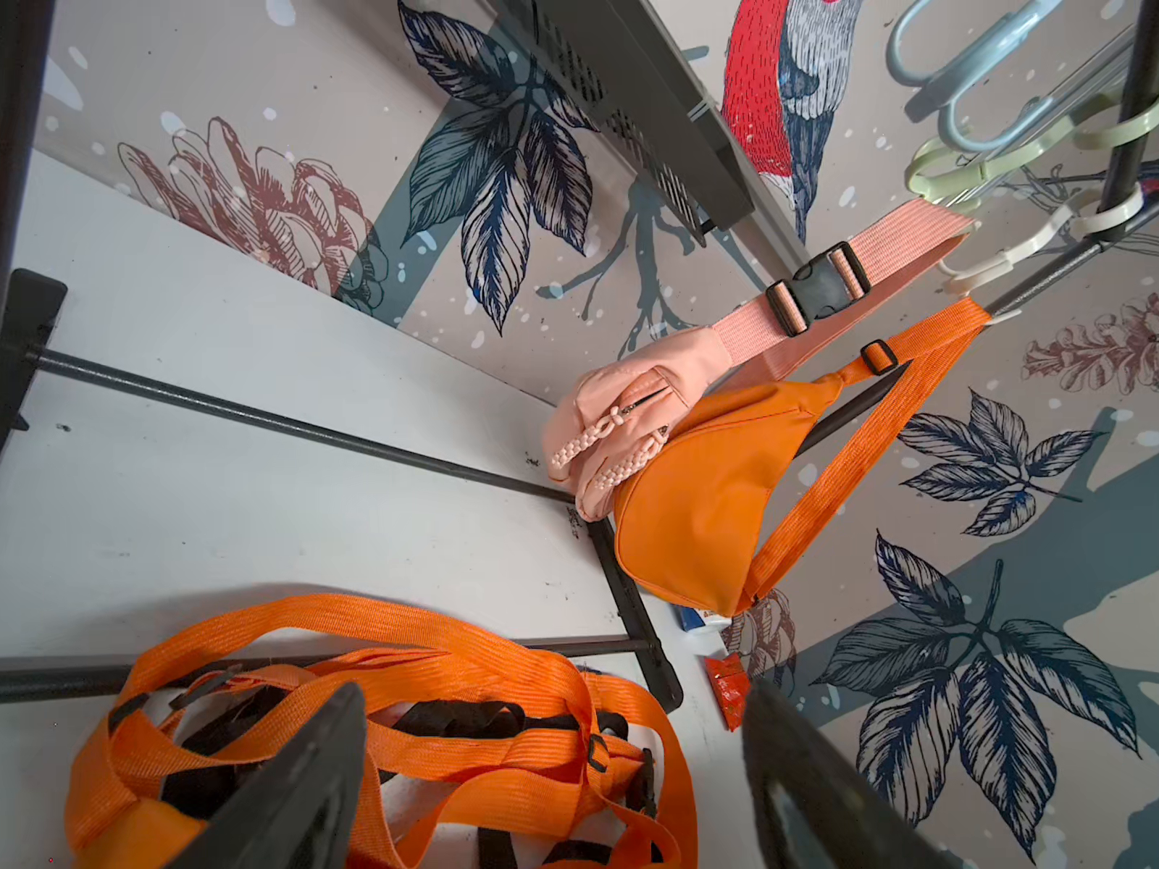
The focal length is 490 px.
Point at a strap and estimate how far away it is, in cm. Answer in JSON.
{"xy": [894, 242], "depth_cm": 36.6}
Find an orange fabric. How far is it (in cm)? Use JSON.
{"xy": [692, 508], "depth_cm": 49.0}
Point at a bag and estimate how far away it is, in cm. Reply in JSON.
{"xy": [537, 780], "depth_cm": 35.2}
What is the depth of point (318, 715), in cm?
8.3
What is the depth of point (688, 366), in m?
0.415
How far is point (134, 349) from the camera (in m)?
0.366
